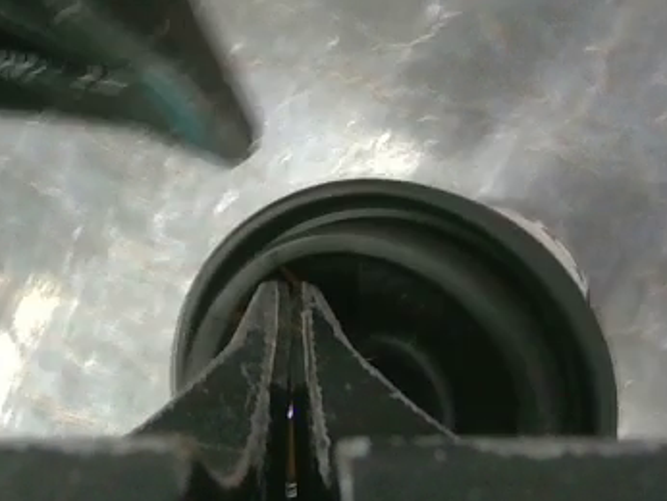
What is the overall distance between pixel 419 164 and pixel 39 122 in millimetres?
175

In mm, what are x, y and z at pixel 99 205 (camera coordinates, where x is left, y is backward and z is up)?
(100, -317, 19)

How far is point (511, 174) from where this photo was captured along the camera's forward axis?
0.247 meters

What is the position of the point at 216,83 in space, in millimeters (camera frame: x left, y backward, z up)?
(25, -160, 36)

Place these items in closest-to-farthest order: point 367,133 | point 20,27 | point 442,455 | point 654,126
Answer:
point 442,455 < point 20,27 < point 654,126 < point 367,133

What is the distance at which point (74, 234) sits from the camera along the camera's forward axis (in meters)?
0.325

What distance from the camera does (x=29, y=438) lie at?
0.353 metres

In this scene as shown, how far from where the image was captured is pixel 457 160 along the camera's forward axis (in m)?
0.253

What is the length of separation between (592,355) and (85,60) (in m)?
0.112

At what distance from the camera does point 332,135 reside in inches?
10.63

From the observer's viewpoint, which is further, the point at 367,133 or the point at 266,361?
the point at 367,133

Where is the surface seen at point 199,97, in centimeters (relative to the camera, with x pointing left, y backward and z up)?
(2.8, -15.6, 3.2)

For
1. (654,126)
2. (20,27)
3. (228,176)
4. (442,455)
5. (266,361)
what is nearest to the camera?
(442,455)

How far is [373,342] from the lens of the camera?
145 millimetres

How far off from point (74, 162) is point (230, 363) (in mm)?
244

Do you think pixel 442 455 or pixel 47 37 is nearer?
pixel 442 455

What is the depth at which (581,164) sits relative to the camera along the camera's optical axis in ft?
0.780

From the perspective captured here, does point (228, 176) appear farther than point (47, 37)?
Yes

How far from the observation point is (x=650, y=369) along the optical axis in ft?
0.780

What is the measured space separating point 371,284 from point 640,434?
0.141 meters

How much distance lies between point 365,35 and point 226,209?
85 mm

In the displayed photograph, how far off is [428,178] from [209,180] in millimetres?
89

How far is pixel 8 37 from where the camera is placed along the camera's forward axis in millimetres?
142
